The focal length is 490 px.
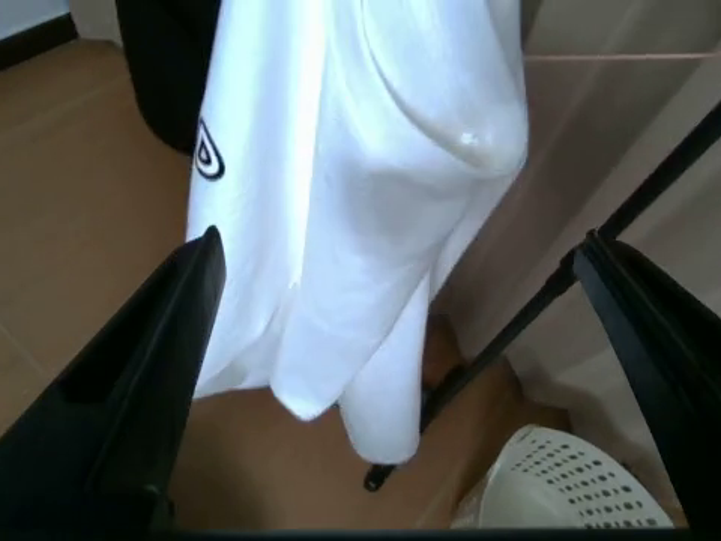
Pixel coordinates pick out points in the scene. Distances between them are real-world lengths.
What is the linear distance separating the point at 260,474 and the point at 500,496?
55.4cm

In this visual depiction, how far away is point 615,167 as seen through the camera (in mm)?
695

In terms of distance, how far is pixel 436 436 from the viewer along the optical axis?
1236 mm

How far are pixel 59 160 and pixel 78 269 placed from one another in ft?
1.33

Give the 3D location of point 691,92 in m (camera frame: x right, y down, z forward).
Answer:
(0.391, -0.210, 0.565)

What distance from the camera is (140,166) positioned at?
4.976 ft

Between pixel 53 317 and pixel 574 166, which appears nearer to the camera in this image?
pixel 574 166

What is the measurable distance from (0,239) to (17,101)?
1.781 feet

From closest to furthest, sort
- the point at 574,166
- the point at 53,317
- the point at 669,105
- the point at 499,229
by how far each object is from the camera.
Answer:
the point at 669,105 < the point at 574,166 < the point at 499,229 < the point at 53,317

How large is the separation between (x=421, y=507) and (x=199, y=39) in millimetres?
1069

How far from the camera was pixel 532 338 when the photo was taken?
1.18m

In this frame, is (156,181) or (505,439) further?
(156,181)

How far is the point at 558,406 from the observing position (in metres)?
1.26

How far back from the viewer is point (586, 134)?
73.0 cm

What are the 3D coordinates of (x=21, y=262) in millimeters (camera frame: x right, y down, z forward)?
(-895, -22, 1282)

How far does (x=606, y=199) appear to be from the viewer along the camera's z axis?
73.3 cm

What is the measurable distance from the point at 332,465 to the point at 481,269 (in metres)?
0.58

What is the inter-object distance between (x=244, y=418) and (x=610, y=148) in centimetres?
97.7

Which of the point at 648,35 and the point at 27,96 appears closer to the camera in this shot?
the point at 648,35

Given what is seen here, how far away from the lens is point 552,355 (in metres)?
1.13

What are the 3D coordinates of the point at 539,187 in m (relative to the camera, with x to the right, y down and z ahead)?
(0.320, -0.149, 0.865)

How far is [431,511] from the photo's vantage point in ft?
3.76

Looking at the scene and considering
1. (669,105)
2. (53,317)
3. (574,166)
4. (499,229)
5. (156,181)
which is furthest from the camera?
(156,181)
